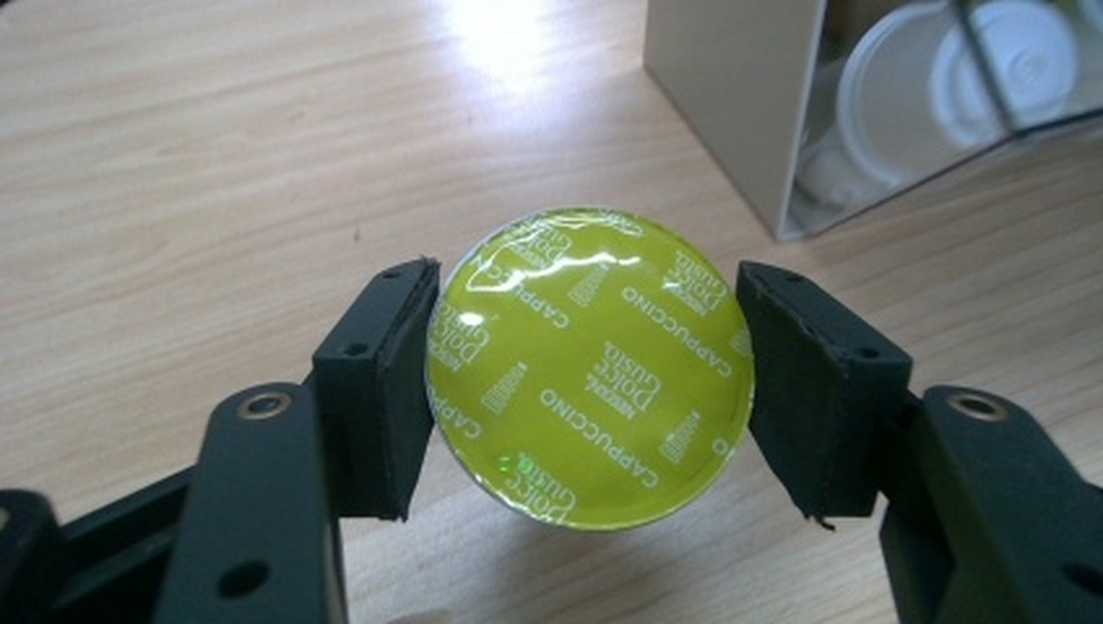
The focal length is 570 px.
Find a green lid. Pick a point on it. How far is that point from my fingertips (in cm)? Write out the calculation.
Where the fingertips would meet: at (576, 287), depth ≈ 10.8 cm
Green lid: at (591, 365), depth ≈ 8.0 cm
Forward = object depth - fingertip depth = 8.0 - 10.8 = -2.8 cm
Right of the fingertips ≈ 0.1 cm
Down from the fingertips ≈ 1.2 cm
Straight-line distance = √(forward² + right² + down²) = √((-2.8)² + 0.1² + 1.2²) = 3.0 cm
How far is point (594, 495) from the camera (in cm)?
7.8
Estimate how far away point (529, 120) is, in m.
0.251
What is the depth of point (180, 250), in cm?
21.7
